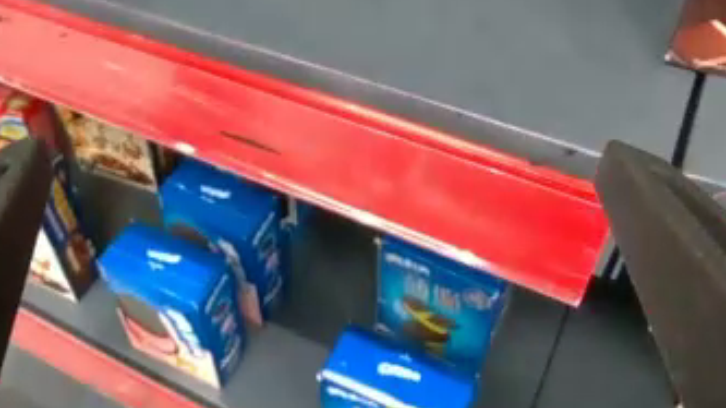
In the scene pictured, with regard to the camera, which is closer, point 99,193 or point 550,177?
point 550,177

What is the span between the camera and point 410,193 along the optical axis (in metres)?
0.25

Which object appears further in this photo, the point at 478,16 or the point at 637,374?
the point at 637,374

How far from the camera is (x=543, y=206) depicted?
0.23 meters

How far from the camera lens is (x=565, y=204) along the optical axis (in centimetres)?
22.6

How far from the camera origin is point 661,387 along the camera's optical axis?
24.01 inches

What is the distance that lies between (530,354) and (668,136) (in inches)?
16.62

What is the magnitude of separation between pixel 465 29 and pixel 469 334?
1.127ft

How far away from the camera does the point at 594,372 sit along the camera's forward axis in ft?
2.02

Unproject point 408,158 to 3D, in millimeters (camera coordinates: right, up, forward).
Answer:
(15, 15, 242)

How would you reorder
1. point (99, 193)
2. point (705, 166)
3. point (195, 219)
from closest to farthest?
point (705, 166) → point (195, 219) → point (99, 193)

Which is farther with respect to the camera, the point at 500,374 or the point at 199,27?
the point at 500,374

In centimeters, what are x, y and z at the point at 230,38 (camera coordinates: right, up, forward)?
(-5.1, 6.3, 26.5)

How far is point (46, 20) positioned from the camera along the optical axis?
27.9cm

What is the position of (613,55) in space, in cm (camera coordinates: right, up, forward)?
(8.6, 5.2, 25.6)

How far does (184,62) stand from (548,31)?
5.28 inches

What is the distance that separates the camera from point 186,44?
270 mm

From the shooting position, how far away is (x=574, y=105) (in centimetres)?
24.0

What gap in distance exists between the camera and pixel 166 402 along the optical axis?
601 millimetres

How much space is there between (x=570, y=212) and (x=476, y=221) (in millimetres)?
30

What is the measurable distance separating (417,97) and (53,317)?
50.8 cm

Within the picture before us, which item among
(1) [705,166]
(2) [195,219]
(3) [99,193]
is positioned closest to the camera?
(1) [705,166]

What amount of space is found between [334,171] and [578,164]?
82mm
